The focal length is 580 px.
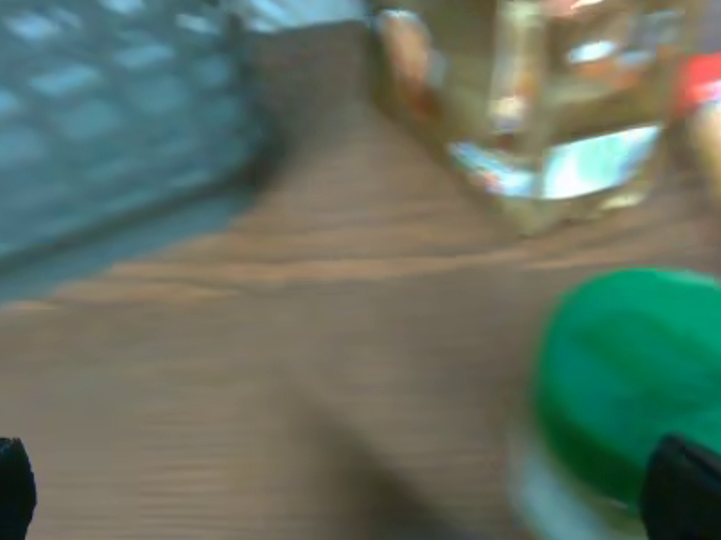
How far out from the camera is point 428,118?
347mm

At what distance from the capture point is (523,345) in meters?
0.26

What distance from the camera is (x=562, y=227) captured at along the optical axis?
1.014 ft

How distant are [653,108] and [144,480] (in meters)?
0.28

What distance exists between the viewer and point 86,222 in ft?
0.98

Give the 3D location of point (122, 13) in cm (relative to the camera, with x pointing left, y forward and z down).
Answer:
(10.0, 24.0, -10.8)

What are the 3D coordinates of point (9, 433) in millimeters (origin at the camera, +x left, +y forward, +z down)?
(160, 256, 75)

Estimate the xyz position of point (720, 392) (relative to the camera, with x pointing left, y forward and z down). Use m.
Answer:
(-0.080, 0.132, 0.027)

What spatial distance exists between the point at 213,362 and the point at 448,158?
182 millimetres

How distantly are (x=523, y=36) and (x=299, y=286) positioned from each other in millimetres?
156

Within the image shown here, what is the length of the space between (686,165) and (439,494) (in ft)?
0.78

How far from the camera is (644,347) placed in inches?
5.53

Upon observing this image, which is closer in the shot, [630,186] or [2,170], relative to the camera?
[2,170]

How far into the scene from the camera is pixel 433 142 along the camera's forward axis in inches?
14.10

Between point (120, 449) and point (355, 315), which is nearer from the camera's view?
point (120, 449)

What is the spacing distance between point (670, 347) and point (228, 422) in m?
0.18

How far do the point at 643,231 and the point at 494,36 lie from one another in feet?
0.41

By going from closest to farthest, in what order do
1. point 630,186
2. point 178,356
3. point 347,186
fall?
point 178,356
point 630,186
point 347,186

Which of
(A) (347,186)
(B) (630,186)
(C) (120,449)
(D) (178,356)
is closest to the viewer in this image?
(C) (120,449)

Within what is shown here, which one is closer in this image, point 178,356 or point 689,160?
point 178,356

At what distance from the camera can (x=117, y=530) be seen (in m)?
0.22

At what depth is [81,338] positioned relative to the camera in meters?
0.29

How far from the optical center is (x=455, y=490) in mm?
215
